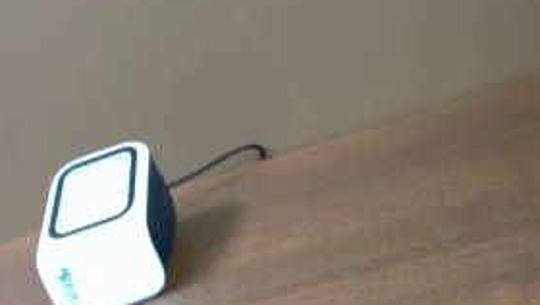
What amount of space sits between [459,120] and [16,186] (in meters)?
0.460

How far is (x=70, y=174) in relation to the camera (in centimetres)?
56.1

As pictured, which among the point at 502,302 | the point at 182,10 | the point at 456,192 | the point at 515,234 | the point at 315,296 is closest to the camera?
the point at 502,302

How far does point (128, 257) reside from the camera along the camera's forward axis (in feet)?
1.607

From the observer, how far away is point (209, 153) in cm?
66.1

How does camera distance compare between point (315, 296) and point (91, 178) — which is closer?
point (315, 296)

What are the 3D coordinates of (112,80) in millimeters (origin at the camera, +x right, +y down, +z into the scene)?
(-148, -70, 634)

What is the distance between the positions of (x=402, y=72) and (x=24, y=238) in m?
0.438

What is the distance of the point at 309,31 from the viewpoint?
59.0 cm

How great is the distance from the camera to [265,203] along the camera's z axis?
22.34 inches

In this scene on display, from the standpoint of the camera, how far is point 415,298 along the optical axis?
377 mm

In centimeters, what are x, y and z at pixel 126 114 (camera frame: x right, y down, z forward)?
(-13.8, -3.8, 65.0)

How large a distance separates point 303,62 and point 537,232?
0.972 ft

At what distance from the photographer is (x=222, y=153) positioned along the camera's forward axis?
0.660 m

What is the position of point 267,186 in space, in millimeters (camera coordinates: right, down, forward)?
(0, 31, 593)

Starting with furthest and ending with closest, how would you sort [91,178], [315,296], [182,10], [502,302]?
[182,10] > [91,178] > [315,296] > [502,302]

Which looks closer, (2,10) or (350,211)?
(350,211)

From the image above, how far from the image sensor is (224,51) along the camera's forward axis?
1.994 feet

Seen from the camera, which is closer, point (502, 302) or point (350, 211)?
point (502, 302)

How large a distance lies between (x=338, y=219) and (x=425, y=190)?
7.2cm

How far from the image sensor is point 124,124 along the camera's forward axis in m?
0.655

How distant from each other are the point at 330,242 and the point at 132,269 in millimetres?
150

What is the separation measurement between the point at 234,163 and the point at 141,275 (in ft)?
0.636
